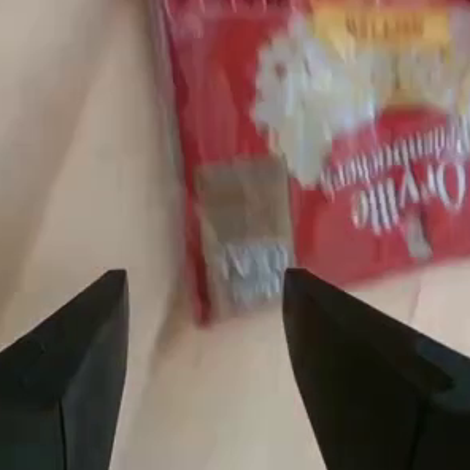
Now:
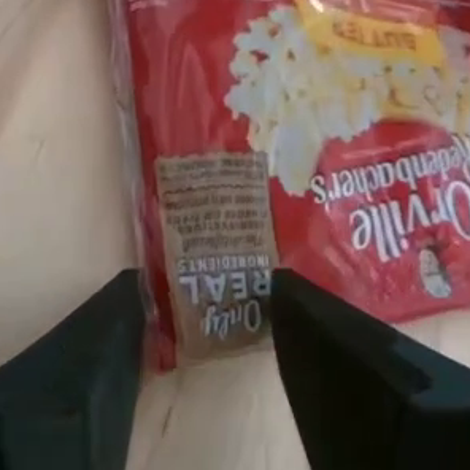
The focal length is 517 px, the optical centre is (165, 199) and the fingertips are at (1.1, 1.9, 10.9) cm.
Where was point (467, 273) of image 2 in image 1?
[448, 237]
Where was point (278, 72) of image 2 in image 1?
[295, 78]
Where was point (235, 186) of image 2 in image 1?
[258, 185]
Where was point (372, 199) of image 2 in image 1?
[371, 181]
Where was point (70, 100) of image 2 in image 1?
[126, 109]
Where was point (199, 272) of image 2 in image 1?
[229, 255]
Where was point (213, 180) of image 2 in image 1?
[240, 178]
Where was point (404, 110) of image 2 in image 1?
[406, 97]
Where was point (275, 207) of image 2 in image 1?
[291, 198]
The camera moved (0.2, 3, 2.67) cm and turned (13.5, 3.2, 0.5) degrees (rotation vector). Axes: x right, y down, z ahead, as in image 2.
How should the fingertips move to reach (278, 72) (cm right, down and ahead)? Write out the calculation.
Match in image 1: (295, 78)
Lens distortion: small
Without the rotation = (295, 78) rotated by (-13.5, -3.2, -0.5) degrees = (261, 202)
Parallax in y = 202 - 72 = 130 px
Pixels from centre = 202 - 199 = 3 px
Depth = (focal length × move down - pixels from centre × move ahead) / parallax = (517 × 3 - 3 × 2.67) / 130 = (1551 - 8.01) / 130 = 1542.99 / 130 = 11.9 cm
Right of the camera = (x - centre x) × depth / focal length = (278 - 165) × 11.9 / 517 = 2.6 cm
Down from the camera = (y - centre y) × depth / focal length = (72 - 199) × 11.9 / 517 = -2.9 cm
Offset = (right, down, depth) - fingertips = (2.6, -2.9, 11.9) - (1.1, 1.9, 10.9) = (1.5, -4.8, 1.0) cm
Between the fingers? no
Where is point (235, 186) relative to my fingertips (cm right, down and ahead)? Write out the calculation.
Match in image 1: (258, 185)
Lens distortion: small
Without the rotation = (258, 185) rotated by (-13.5, -3.2, -0.5) degrees = (230, 307)
Parallax in y = 307 - 186 = 121 px
Pixels from centre = 307 - 199 = 108 px
Depth = (focal length × move down - pixels from centre × move ahead) / parallax = (517 × 3 - 108 × 2.67) / 121 = (1551 - 288.36) / 121 = 1262.64 / 121 = 10.4 cm
Right of the camera = (x - centre x) × depth / focal length = (235 - 165) × 10.4 / 517 = 1.4 cm
Down from the camera = (y - centre y) × depth / focal length = (186 - 199) × 10.4 / 517 = -0.3 cm
Offset = (right, down, depth) - fingertips = (1.4, -0.3, 10.4) - (1.1, 1.9, 10.9) = (0.3, -2.2, -0.5) cm
Between the fingers? no
